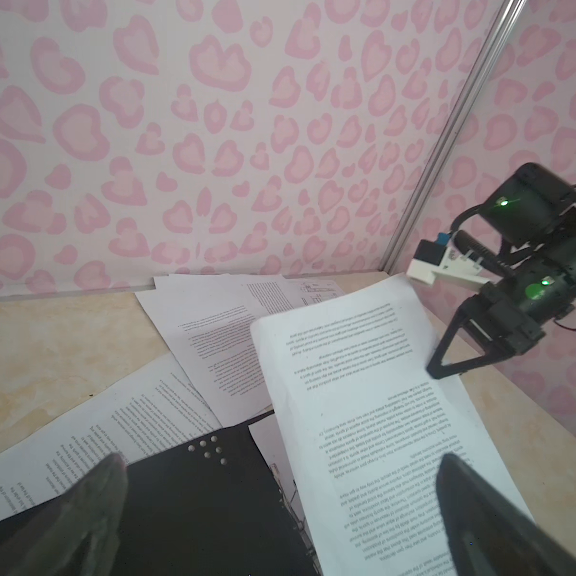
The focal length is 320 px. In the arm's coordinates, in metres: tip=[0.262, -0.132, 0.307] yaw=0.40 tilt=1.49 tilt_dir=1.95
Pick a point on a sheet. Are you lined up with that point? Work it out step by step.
Sheet: pixel (150, 413)
Where the gripper would land, going straight down: below the picture
Error right in the picture ≈ -0.088 m
Error up in the picture ≈ 0.228 m
Picture right, in the arm's axes = (cos(yaw), sin(yaw)) = (cos(0.40), sin(0.40)) = (0.921, 0.389)
Picture up, in the arm's axes = (-sin(yaw), cos(yaw)) = (-0.389, 0.921)
Move = error right · picture right + error up · picture up = -0.088 · (0.921, 0.389) + 0.228 · (-0.389, 0.921) = (-0.170, 0.176) m
Goal = tip + move = (0.262, -0.132) + (-0.170, 0.176) = (0.092, 0.044) m
Length of the move = √((-0.170)² + 0.176²) = 0.245 m
Lined up (within 0.02 m)? 0.245 ≥ 0.02, so no
